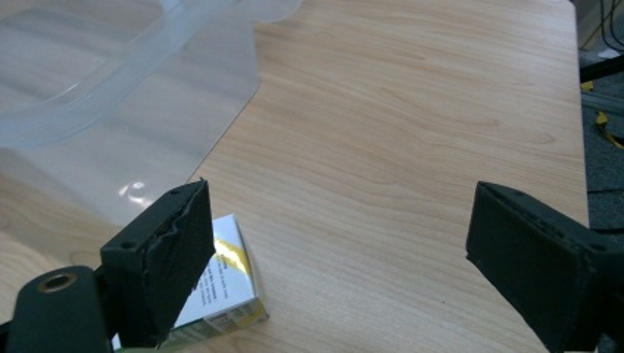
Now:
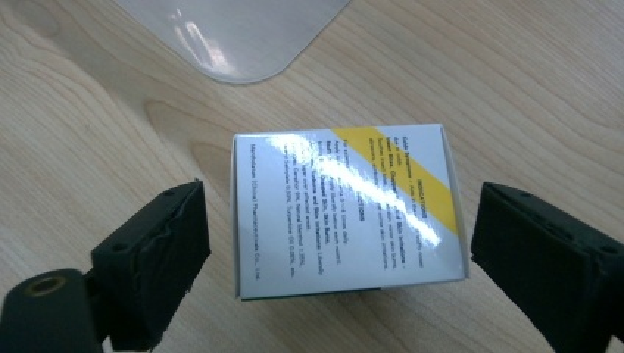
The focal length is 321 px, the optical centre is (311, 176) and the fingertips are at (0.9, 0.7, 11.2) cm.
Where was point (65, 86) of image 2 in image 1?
[11, 259]
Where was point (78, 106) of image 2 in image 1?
[20, 270]
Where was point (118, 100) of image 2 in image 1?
[50, 258]
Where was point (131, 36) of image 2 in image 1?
[61, 213]
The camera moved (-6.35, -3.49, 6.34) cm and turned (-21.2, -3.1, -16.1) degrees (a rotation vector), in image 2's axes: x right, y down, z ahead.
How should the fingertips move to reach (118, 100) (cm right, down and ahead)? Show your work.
Same point in image 1: (50, 258)
Lens distortion: small
With the camera's turn undone = (50, 258) rotated by (21.2, 3.1, 16.1) degrees = (78, 67)
Parallax in x = 78 − 118 = -40 px
Pixels from centre = 78 − 311 = -233 px
Depth = (focal length × move right − pixels from centre × move ahead) / parallax = (321 × (-6.35) − (-233) × 6.34) / (-40) = (-2038.35 − (-1477.22)) / (-40) = -561.13 / (-40) = 14.0 cm
Right of the camera = (x − centre x) × depth / focal length = (118 − 311) × 14.0 / 321 = -8.4 cm
Down from the camera = (y − centre y) × depth / focal length = (100 − 176) × 14.0 / 321 = -3.3 cm
From the fingertips = (right, down, depth) − fingertips = (-8.4, -3.3, 14.0) − (0.9, 0.7, 11.2) = (-9.3, -4.0, 2.8) cm
Between the fingers? no
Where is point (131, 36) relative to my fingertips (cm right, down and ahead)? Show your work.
Same point in image 1: (61, 213)
Lens distortion: small
With the camera's turn undone = (61, 213) rotated by (21.2, 3.1, 16.1) degrees = (89, 23)
Parallax in x = 89 − 131 = -42 px
Pixels from centre = 89 − 311 = -222 px
Depth = (focal length × move right − pixels from centre × move ahead) / parallax = (321 × (-6.35) − (-222) × 6.34) / (-42) = (-2038.35 − (-1407.48)) / (-42) = -630.87 / (-42) = 15.0 cm
Right of the camera = (x − centre x) × depth / focal length = (131 − 311) × 15.0 / 321 = -8.4 cm
Down from the camera = (y − centre y) × depth / focal length = (36 − 176) × 15.0 / 321 = -6.5 cm
From the fingertips = (right, down, depth) − fingertips = (-8.4, -6.5, 15.0) − (0.9, 0.7, 11.2) = (-9.3, -7.2, 3.8) cm
Between the fingers? no
